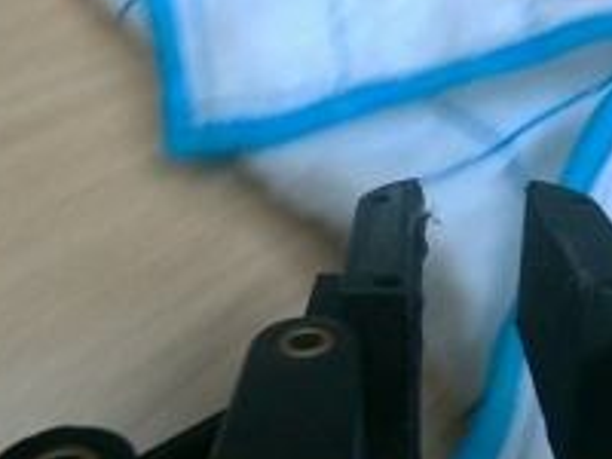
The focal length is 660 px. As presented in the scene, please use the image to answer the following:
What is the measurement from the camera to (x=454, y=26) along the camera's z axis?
0.17 meters

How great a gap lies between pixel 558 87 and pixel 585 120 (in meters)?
0.02

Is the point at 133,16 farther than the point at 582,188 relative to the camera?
Yes

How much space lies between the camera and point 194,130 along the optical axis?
15.9 cm

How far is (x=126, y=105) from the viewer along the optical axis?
0.18 m

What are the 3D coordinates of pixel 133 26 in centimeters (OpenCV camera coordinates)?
(-4.6, -5.6, 18.9)

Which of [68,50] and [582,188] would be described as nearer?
[582,188]

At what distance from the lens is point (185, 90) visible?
0.16m

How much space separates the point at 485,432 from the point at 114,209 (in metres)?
0.10

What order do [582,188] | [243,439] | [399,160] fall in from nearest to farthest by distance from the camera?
[243,439] → [582,188] → [399,160]

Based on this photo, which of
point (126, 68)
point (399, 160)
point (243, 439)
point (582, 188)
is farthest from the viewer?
point (126, 68)

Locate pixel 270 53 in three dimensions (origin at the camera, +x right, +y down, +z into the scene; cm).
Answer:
(-0.8, -4.3, 16.4)

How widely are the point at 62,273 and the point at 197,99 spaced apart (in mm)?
49

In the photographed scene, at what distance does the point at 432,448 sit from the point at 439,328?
0.02 m

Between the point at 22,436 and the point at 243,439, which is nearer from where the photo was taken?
the point at 243,439

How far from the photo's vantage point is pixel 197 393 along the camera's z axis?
141 mm

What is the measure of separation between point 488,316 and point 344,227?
43 mm

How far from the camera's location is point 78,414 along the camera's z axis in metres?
0.14

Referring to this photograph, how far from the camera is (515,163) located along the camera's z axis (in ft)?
0.48

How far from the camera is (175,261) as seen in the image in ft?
0.51

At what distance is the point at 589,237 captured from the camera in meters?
0.08

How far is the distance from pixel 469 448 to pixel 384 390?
0.167 feet

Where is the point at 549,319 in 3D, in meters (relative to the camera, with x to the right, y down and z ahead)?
(0.031, 0.012, 0.082)
